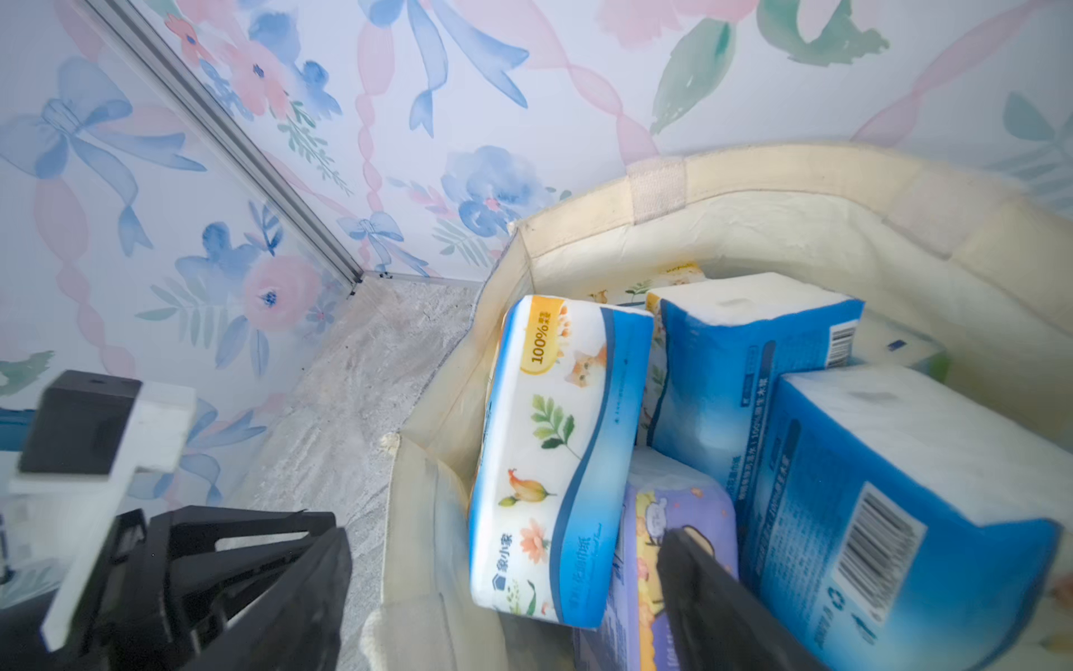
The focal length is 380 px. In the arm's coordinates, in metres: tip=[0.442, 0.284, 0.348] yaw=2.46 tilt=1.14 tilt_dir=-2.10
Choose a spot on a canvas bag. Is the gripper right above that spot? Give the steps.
Canvas bag: pixel (896, 229)
Where the gripper would land: (579, 589)
Gap right in the image ≈ 0.187 m
Gap up in the image ≈ 0.148 m
Image right, in the arm's axes = (cos(yaw), sin(yaw)) = (cos(2.46), sin(2.46)) = (-0.777, 0.630)
Image up, in the arm's axes = (-sin(yaw), cos(yaw)) = (-0.630, -0.777)
Move = gap right × image right + gap up × image up = 0.187 × (-0.777, 0.630) + 0.148 × (-0.630, -0.777) = (-0.239, 0.003) m
New position = tip + move = (0.442, 0.284) + (-0.239, 0.003) = (0.203, 0.287) m
Distance to move = √((-0.239)² + 0.003²) = 0.239 m
Lined up (within 0.02 m)? 0.239 ≥ 0.02, so no
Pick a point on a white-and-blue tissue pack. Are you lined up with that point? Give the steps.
White-and-blue tissue pack: pixel (907, 551)
Where the gripper would land: (579, 589)
Gap right in the image ≈ 0.118 m
Gap up in the image ≈ 0.008 m
Image right, in the arm's axes = (cos(yaw), sin(yaw)) = (cos(2.46), sin(2.46)) = (-0.777, 0.630)
Image up, in the arm's axes = (-sin(yaw), cos(yaw)) = (-0.630, -0.777)
Move = gap right × image right + gap up × image up = 0.118 × (-0.777, 0.630) + 0.008 × (-0.630, -0.777) = (-0.097, 0.068) m
New position = tip + move = (0.442, 0.284) + (-0.097, 0.068) = (0.345, 0.352) m
Distance to move = √((-0.097)² + 0.068²) = 0.118 m
Lined up (within 0.02 m)? 0.118 ≥ 0.02, so no
